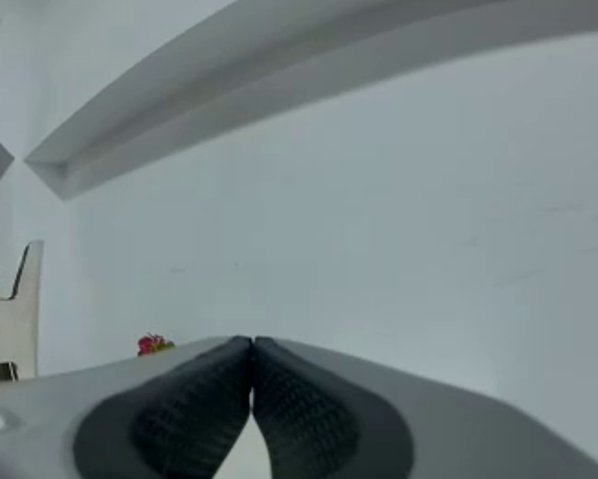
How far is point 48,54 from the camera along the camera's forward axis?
0.600 m

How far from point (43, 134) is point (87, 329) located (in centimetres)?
67.7

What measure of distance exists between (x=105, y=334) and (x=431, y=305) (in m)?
0.906

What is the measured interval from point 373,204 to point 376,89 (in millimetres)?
209

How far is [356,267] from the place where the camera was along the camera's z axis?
19.20 inches

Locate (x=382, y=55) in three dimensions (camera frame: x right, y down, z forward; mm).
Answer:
(166, -331, 443)

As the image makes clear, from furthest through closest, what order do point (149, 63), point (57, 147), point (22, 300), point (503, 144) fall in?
1. point (57, 147)
2. point (149, 63)
3. point (503, 144)
4. point (22, 300)

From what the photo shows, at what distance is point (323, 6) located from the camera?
1.336 ft

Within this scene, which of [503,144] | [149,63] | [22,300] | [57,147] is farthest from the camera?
[57,147]

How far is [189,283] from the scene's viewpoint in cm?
61.2

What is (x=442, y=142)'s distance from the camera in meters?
0.426

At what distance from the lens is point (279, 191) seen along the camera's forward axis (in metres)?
0.526

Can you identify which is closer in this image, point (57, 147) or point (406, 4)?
point (406, 4)

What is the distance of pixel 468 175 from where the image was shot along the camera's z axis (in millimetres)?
418

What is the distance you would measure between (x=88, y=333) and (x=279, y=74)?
1010 mm

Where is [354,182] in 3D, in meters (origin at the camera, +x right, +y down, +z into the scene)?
(0.099, -0.098, 0.479)

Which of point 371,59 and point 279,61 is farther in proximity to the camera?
point 279,61

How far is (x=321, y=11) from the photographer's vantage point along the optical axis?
16.61 inches

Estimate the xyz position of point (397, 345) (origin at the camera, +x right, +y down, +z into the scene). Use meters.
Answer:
(0.171, 0.185, 0.471)

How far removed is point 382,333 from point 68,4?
1.385 metres

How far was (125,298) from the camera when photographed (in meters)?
0.699

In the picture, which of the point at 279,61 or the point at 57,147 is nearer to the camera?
the point at 279,61

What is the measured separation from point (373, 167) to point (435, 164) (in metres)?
0.104
